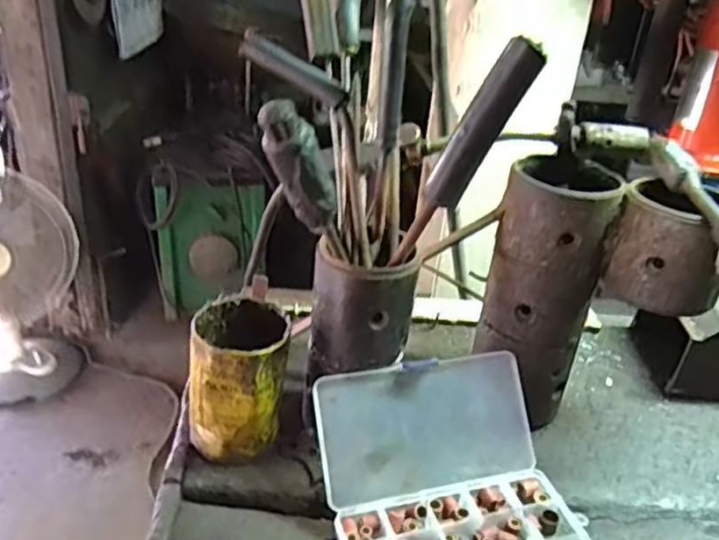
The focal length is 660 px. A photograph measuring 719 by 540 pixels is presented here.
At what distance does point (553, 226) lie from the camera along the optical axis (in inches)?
19.88

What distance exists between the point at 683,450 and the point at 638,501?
0.087 meters

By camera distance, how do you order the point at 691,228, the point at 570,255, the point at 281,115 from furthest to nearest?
the point at 570,255, the point at 691,228, the point at 281,115

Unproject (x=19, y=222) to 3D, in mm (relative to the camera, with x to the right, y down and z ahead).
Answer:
(-1060, -148, 2066)

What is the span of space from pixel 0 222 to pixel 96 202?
0.323 meters

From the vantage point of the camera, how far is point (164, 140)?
2.277m

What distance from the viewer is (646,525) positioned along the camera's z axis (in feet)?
1.719

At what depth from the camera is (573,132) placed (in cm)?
55.2

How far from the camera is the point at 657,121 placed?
98.0 cm

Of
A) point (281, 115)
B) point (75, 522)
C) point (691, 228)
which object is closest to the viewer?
point (281, 115)

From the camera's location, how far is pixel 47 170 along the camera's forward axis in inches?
79.41

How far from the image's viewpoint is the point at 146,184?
203.0 centimetres

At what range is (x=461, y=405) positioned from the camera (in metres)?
0.542

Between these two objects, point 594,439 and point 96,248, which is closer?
point 594,439

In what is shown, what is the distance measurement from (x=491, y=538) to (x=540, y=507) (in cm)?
5.2

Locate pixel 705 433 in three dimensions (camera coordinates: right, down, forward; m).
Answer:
(0.326, 0.154, 0.620)

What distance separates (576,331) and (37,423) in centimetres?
168.5

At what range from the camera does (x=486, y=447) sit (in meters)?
0.538

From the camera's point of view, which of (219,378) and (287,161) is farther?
(219,378)

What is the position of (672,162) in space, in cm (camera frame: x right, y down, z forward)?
(24.5, -8.5, 51.8)

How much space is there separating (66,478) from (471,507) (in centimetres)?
145.4

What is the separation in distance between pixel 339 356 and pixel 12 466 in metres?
1.498
